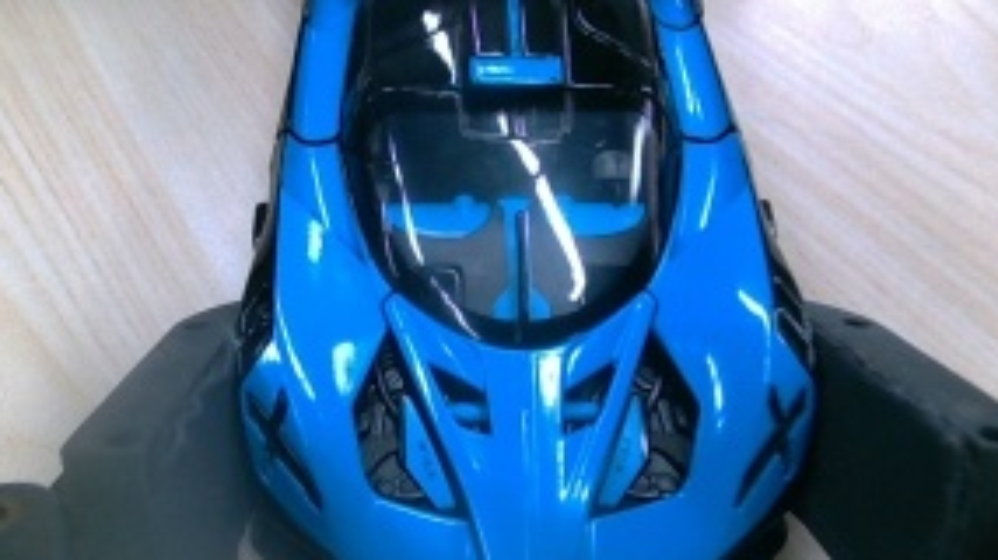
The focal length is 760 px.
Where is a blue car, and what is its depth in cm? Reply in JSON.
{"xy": [527, 393], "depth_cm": 7.7}
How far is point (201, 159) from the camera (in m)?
0.13
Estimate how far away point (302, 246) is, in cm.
8.6
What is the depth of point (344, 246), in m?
0.09
